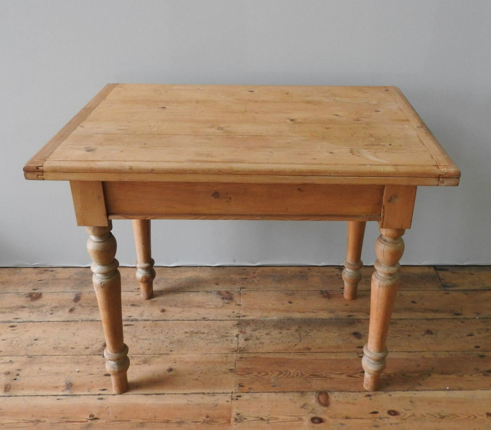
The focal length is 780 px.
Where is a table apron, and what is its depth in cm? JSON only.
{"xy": [242, 202], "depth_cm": 190.9}
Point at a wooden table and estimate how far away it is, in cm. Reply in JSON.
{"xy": [245, 178], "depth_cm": 181.5}
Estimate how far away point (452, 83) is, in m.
2.482
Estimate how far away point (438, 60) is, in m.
2.448
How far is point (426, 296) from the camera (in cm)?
264.1
